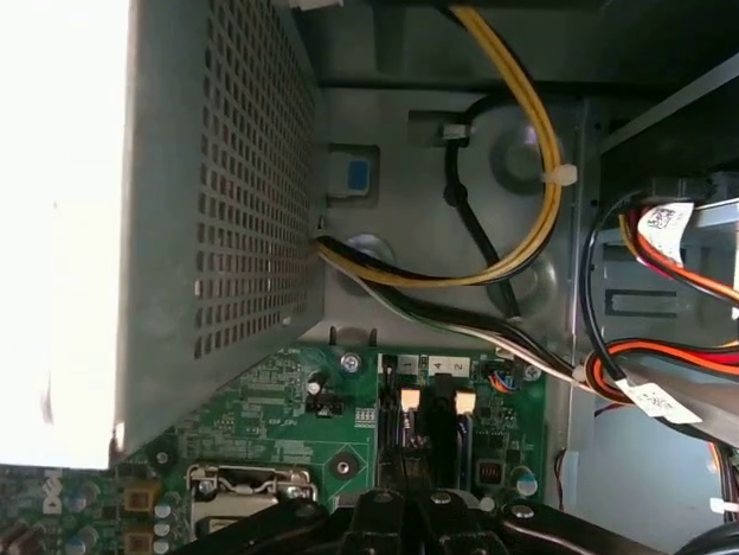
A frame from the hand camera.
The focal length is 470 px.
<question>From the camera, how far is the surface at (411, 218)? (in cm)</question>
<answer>About 19.9 centimeters</answer>
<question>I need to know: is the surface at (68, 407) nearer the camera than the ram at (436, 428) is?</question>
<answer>Yes</answer>
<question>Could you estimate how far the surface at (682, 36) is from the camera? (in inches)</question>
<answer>About 5.5 inches</answer>
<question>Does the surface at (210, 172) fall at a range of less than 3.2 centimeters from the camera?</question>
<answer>No</answer>
